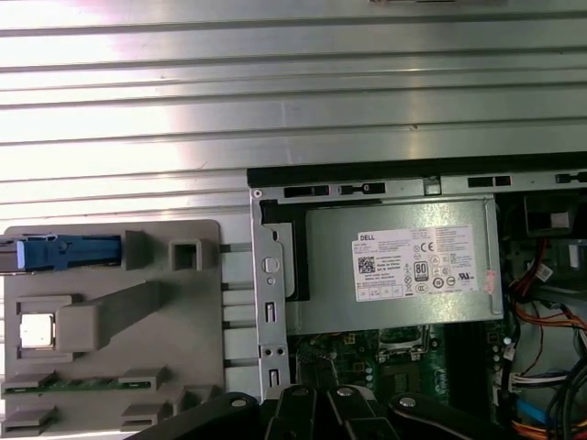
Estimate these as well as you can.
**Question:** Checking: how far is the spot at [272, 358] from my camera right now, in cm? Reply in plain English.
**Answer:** Measured from the camera, the spot at [272, 358] is 20.4 cm away.

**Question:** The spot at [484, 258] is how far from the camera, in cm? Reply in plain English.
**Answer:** The estimated depth of the spot at [484, 258] from the camera is 22.6 cm.

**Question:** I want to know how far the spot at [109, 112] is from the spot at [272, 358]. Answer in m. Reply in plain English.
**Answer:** The distance separating the spot at [109, 112] and the spot at [272, 358] is roughly 0.316 m.

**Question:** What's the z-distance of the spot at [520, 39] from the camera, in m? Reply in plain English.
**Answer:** In this image, the depth of the spot at [520, 39] is roughly 0.396 m.

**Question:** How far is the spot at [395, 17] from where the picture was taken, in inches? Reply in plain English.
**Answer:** The estimated depth of the spot at [395, 17] from the camera is 15.4 in.

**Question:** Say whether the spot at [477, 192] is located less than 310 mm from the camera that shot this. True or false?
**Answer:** true

